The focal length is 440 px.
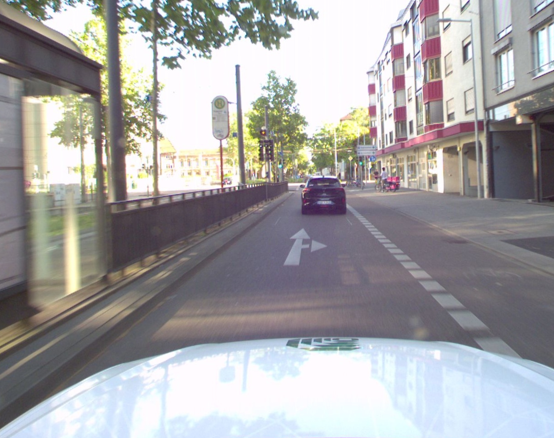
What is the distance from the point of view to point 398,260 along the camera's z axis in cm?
760

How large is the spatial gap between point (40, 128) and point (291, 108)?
65.4 metres

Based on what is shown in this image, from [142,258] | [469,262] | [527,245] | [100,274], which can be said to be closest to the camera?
[100,274]

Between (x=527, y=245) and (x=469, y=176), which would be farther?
(x=469, y=176)

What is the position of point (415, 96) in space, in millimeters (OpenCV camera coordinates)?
(11213, -9695, 33747)

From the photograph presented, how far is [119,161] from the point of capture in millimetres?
7424

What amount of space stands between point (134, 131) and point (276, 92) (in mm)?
12161

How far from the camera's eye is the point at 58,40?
487 centimetres

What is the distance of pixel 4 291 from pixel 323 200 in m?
12.6

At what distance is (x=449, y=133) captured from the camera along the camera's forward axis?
22853 millimetres

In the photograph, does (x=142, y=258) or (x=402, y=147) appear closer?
(x=142, y=258)

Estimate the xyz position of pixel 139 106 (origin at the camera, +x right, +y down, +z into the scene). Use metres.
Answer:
(-10.83, -8.96, 35.63)

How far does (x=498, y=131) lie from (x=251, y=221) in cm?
1390

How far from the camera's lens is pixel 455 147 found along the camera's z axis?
27.5 m

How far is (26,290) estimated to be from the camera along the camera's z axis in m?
4.11

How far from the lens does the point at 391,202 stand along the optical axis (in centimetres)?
2152

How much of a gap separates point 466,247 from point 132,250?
6.25 m

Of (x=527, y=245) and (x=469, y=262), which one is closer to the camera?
(x=469, y=262)

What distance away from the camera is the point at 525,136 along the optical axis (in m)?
19.9

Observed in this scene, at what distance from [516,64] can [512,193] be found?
20.6 feet

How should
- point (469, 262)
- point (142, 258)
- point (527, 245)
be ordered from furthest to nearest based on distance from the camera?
point (527, 245) → point (469, 262) → point (142, 258)

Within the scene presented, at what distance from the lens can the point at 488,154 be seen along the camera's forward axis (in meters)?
20.2

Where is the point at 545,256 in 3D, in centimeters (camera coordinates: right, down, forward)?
(463, 64, 731)
